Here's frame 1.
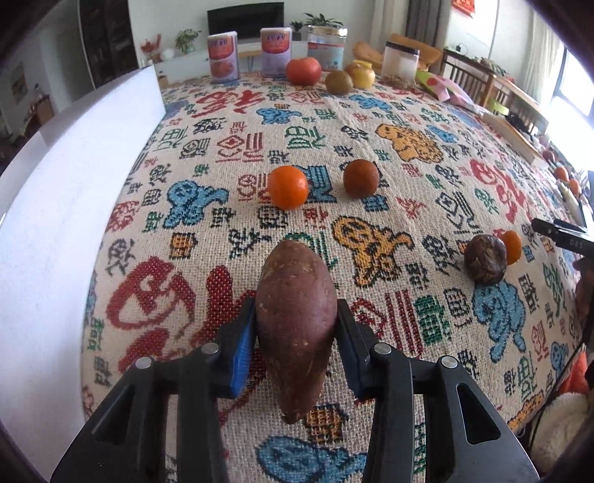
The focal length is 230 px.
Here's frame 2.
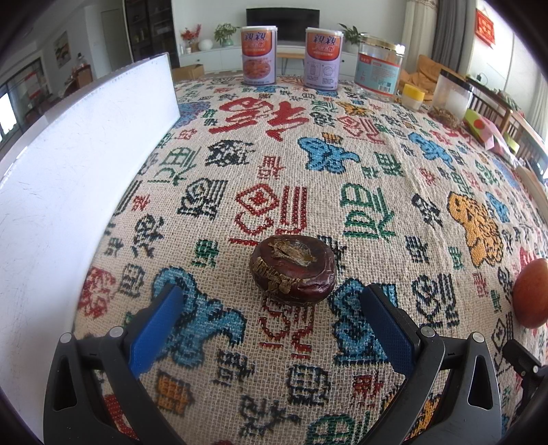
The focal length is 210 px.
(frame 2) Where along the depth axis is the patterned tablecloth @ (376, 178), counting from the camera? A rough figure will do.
0.17 m

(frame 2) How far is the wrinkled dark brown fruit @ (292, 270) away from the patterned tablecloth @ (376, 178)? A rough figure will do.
0.13 m

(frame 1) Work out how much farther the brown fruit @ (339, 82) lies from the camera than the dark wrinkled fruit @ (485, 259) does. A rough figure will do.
0.18 m

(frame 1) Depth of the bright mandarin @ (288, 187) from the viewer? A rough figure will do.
0.15 m

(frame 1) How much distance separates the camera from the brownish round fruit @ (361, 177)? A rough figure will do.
0.16 m

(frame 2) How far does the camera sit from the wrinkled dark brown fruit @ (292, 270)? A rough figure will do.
0.09 m

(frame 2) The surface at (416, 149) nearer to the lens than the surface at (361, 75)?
yep

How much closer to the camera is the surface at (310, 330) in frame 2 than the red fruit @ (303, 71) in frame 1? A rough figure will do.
0.23 m

